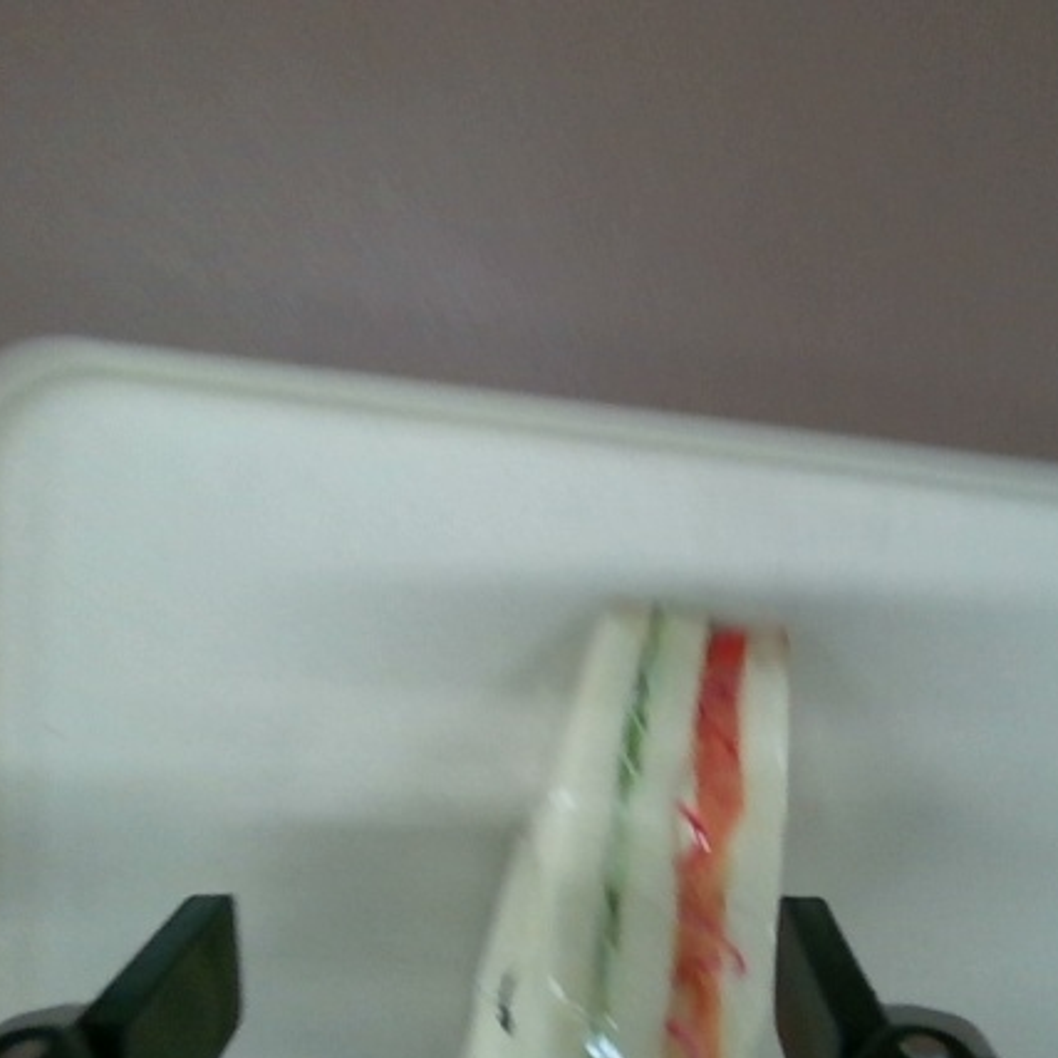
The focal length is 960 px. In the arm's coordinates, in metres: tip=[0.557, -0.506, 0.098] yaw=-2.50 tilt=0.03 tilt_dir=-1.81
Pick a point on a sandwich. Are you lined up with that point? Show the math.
Sandwich: pixel (652, 920)
Going straight down, the gripper lands at: (530, 755)
Offset right in the picture ≈ 0.025 m
Offset up in the picture ≈ -0.014 m
Picture right, in the arm's axes = (cos(yaw), sin(yaw)) = (cos(-2.50), sin(-2.50)) = (-0.801, -0.598)
Picture up, in the arm's axes = (-sin(yaw), cos(yaw)) = (0.598, -0.801)
Move = offset right × picture right + offset up × picture up = 0.025 × (-0.801, -0.598) + (-0.014) × (0.598, -0.801) = (-0.028, -0.004) m
Goal = tip + move = (0.557, -0.506) + (-0.028, -0.004) = (0.529, -0.510) m
Distance to move = √((-0.028)² + (-0.004)²) = 0.028 m
Lined up (within 0.02 m)? 0.028 ≥ 0.02, so no
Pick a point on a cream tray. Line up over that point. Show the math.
Cream tray: pixel (234, 620)
Going straight down, the gripper lands at: (530, 755)
Offset right in the picture ≈ -0.075 m
Offset up in the picture ≈ 0.038 m
Picture right, in the arm's axes = (cos(yaw), sin(yaw)) = (cos(-2.50), sin(-2.50)) = (-0.801, -0.598)
Picture up, in the arm's axes = (-sin(yaw), cos(yaw)) = (0.598, -0.801)
Move = offset right × picture right + offset up × picture up = -0.075 × (-0.801, -0.598) + 0.038 × (0.598, -0.801) = (0.083, 0.014) m
Goal = tip + move = (0.557, -0.506) + (0.083, 0.014) = (0.640, -0.492) m
Distance to move = √(0.083² + 0.014²) = 0.084 m
Already lined up (within 0.02 m)? 0.084 ≥ 0.02, so no
